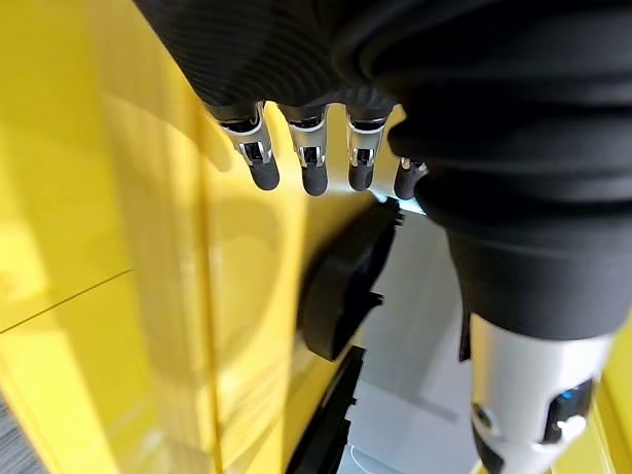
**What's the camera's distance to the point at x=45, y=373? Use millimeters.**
535 millimeters

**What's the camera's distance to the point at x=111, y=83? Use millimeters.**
144 millimeters

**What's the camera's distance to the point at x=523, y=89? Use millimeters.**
43 millimeters

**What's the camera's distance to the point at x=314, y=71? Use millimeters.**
76 millimeters

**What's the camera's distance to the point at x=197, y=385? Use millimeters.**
213 millimeters

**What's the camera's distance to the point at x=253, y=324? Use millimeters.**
249 millimeters

